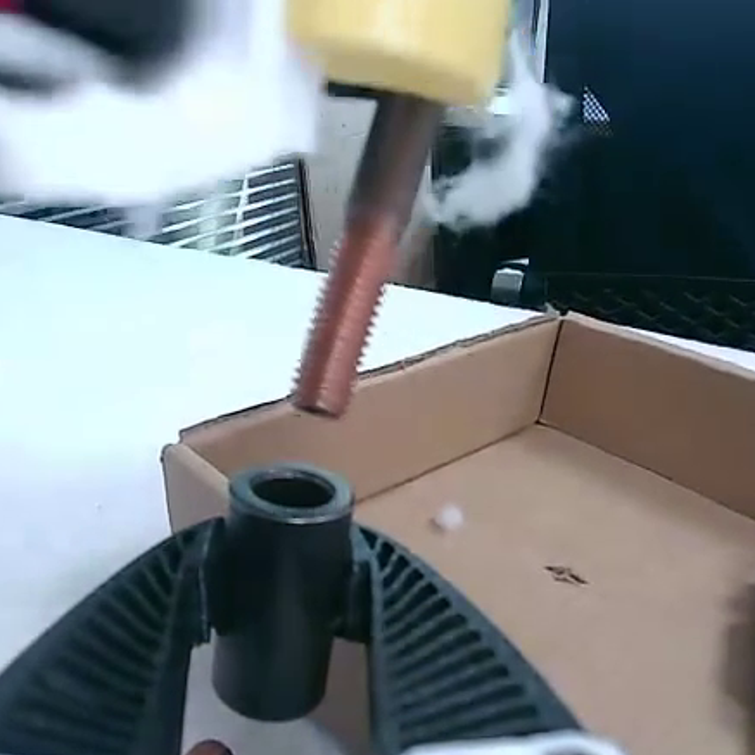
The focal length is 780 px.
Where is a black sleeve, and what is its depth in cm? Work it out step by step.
Position in the image: (275, 648)
Edge pixels: (269, 721), (285, 464)
Apparent size = sqrt((285 - 269)**2 + (721 - 464)**2) = 257 px
Real size ~ 4.0 cm
Depth = focal length * real size / apparent size = 780 * 4.0 / 257 = 12.1 cm
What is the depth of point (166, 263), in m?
0.467
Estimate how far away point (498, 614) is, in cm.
18.1
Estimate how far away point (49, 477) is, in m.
0.249
